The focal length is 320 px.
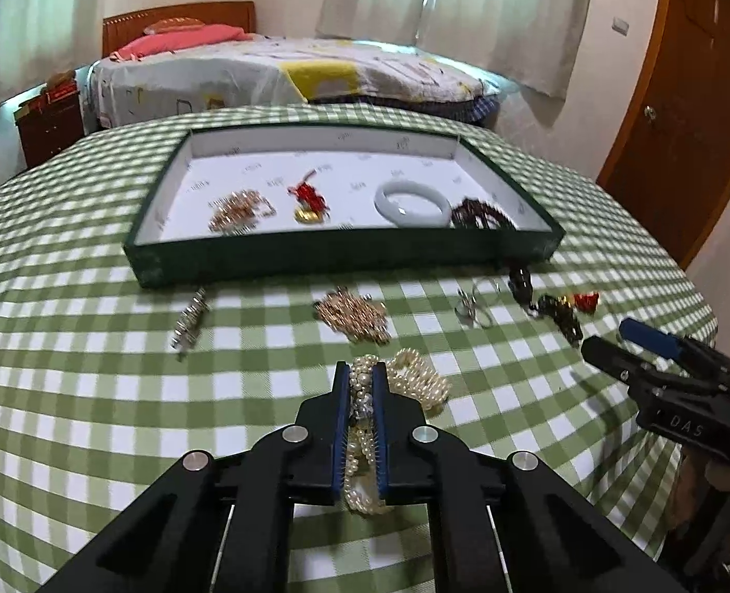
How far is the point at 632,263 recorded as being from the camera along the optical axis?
12.23 inches

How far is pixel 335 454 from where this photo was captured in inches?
2.73

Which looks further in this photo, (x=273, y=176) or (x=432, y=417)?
(x=273, y=176)

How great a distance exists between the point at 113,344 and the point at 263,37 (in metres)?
2.677

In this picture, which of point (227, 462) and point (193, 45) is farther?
point (193, 45)

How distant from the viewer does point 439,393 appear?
0.149 meters

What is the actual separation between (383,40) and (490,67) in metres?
0.676

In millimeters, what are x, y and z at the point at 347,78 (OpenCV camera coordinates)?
(-37, -488, 597)

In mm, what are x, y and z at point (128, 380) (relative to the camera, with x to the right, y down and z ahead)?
(-120, 43, 127)

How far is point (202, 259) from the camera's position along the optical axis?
0.164 meters

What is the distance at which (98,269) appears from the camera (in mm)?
170

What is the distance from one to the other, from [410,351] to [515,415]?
69 millimetres

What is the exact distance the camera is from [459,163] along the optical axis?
1.208 feet

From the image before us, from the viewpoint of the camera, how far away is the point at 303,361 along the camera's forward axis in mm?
156

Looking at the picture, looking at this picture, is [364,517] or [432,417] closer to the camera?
[364,517]

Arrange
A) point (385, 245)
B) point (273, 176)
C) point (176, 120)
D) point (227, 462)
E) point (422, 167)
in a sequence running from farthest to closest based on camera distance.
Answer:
point (176, 120)
point (422, 167)
point (273, 176)
point (385, 245)
point (227, 462)

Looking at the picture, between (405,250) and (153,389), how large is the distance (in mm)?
166

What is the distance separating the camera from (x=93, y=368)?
0.407ft

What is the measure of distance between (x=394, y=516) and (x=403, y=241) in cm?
15.1

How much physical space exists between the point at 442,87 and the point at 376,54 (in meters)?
0.321

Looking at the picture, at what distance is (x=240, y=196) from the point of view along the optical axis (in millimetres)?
229

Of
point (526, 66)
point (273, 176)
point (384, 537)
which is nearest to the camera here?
point (384, 537)

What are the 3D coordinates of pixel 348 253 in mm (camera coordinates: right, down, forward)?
(-10, -26, 191)
